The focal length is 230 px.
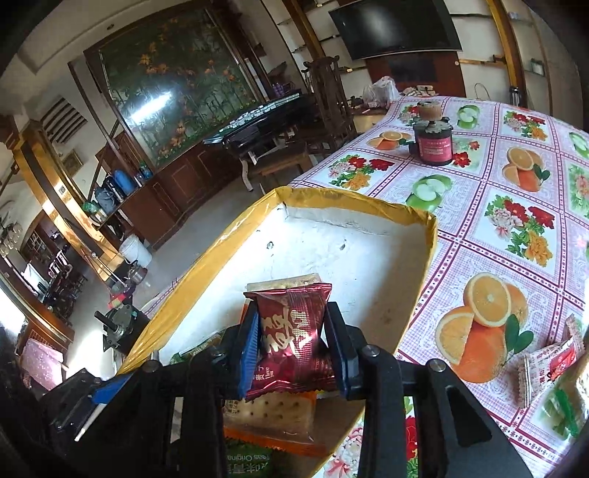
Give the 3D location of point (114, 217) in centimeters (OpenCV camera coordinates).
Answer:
(-236.1, -40.9, 231.8)

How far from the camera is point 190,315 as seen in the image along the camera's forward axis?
211 mm

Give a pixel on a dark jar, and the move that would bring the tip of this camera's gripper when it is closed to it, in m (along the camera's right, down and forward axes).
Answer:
(433,147), offset (0.191, -0.174, 0.114)

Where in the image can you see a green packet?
(250, 460)

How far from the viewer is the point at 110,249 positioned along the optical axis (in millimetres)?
2193

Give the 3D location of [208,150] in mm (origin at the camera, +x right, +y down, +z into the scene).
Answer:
(-1045, -1224, 2511)

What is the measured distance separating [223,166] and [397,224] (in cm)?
288.3

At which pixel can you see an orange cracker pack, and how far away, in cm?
(272, 412), 10.2 cm

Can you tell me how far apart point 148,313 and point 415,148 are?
1.503ft

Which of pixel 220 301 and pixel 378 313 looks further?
pixel 220 301

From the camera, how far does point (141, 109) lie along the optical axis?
1.906 metres

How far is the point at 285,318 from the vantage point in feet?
0.337

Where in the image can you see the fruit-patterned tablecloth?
(515, 221)

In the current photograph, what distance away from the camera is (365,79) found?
6.433 ft

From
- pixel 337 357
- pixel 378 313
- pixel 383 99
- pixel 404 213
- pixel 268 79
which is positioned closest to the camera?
pixel 337 357

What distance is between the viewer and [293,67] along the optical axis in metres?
2.413

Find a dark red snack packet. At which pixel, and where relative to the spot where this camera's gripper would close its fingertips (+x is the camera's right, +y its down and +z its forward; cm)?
(295,331), offset (0.0, 0.1, -3.2)

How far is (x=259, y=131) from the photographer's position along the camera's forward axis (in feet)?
4.733

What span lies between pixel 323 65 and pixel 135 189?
233.4 cm

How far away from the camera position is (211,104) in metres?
2.402

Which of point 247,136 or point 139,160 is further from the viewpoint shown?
point 139,160

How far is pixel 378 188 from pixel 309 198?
3.90 inches
